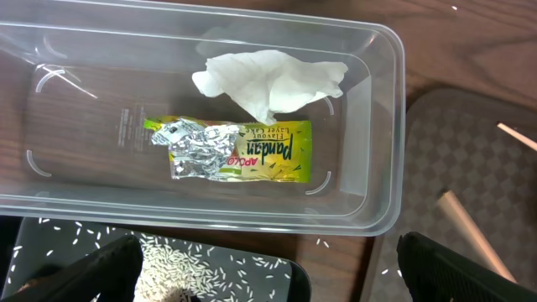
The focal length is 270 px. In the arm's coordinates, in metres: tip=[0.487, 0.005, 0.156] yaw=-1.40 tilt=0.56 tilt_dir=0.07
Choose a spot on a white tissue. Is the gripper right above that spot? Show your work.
White tissue: at (273, 83)
Going straight down, the gripper lands at: (261, 220)
Gap right in the image ≈ 0.009 m
Gap up in the image ≈ 0.096 m
Image right, in the arm's axes = (cos(yaw), sin(yaw)) = (cos(-1.40), sin(-1.40)) = (0.170, -0.985)
Image up, in the arm's axes = (-sin(yaw), cos(yaw)) = (0.985, 0.170)
Move = gap right * image right + gap up * image up = 0.009 * (0.170, -0.985) + 0.096 * (0.985, 0.170) = (0.096, 0.007) m
Target = tip + move = (0.487, 0.005) + (0.096, 0.007) = (0.583, 0.012) m
Distance to move = sqrt(0.096^2 + 0.007^2) = 0.096 m
Lined up (within 0.02 m)? 0.096 >= 0.02, so no
